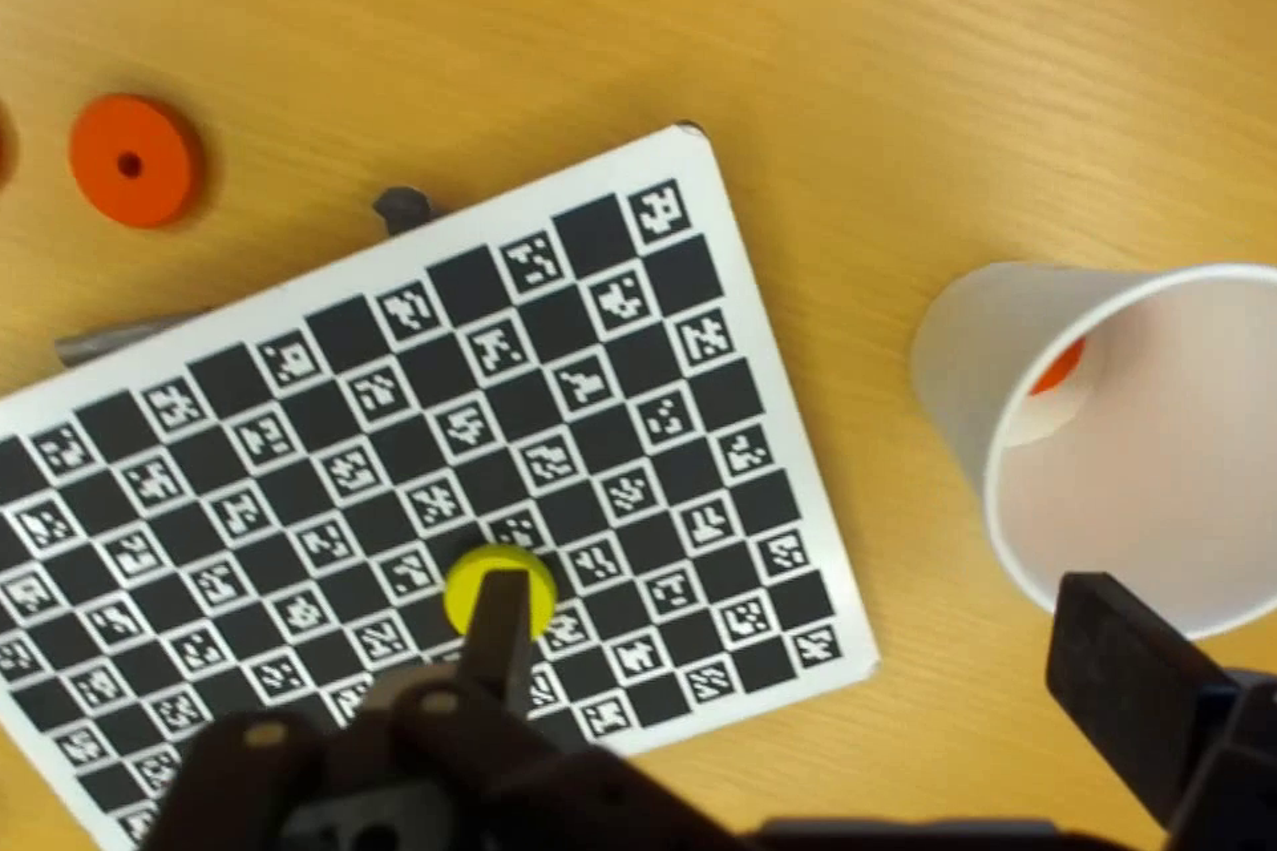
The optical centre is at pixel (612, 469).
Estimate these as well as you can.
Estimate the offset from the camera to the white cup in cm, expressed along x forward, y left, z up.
(26.3, -15.4, -0.1)
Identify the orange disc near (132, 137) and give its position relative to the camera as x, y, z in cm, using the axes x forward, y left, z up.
(28.1, 13.8, 9.6)
